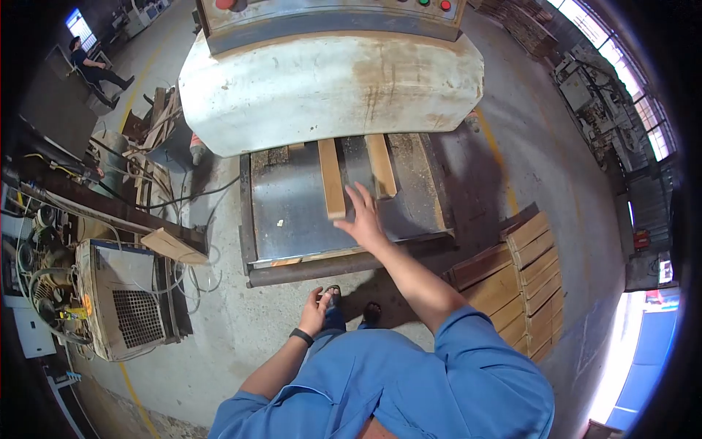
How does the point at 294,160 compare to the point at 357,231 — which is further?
the point at 294,160

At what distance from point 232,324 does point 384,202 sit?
1402mm

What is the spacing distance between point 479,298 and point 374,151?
1102 mm

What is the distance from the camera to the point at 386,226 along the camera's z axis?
2.240 ft

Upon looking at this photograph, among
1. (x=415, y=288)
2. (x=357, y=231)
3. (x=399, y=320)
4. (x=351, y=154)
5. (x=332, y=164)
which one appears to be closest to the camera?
(x=415, y=288)

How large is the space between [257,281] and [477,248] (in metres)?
1.681

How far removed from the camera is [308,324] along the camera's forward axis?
52.0 centimetres

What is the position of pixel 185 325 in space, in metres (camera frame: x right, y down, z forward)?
(-1.238, 0.729, 1.316)

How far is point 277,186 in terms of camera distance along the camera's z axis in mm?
686

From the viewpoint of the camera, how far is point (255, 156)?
0.694 meters

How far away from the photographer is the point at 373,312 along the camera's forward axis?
1382 mm

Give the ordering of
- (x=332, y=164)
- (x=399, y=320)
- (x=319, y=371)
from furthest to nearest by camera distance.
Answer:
(x=399, y=320), (x=332, y=164), (x=319, y=371)

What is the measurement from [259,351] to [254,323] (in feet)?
0.678

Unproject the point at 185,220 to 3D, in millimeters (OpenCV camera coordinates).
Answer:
(-1295, -84, 1502)

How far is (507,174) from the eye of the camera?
173.6 centimetres

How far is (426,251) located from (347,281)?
668 millimetres

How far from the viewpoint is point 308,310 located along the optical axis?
0.550m

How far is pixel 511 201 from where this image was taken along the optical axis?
170.7 cm

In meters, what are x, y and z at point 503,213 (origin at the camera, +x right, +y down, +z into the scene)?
(1.448, -0.161, 1.675)

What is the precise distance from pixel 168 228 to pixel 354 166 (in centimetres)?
104.8

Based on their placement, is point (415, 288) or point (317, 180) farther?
point (317, 180)

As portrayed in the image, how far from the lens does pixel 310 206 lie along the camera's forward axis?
688 millimetres

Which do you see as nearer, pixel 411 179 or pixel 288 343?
pixel 288 343
